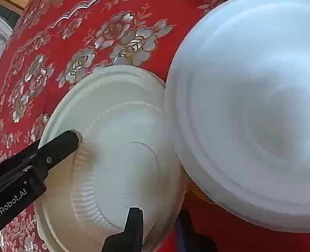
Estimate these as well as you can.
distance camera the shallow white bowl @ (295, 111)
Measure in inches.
5.1
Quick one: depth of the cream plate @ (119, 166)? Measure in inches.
7.3
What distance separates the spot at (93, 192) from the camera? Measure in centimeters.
18.9
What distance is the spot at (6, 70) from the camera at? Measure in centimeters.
52.5
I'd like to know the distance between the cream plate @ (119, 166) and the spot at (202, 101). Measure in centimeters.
8.8
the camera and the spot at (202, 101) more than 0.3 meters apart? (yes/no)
No.
